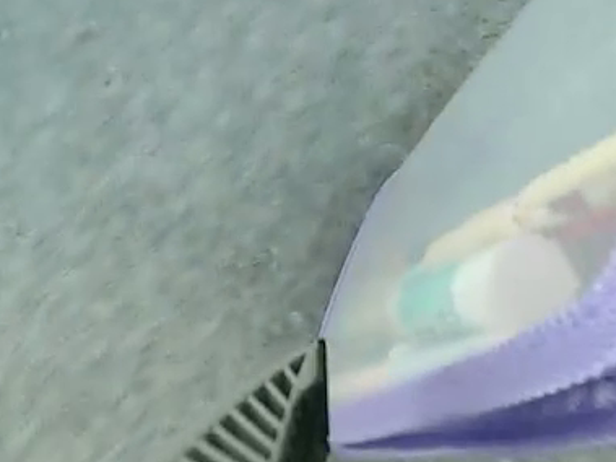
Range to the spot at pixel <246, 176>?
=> 32.7 centimetres
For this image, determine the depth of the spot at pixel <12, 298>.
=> 31.5 centimetres
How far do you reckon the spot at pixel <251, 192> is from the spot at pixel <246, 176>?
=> 0.9 centimetres
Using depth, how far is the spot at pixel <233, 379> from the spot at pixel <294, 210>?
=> 7.6 centimetres
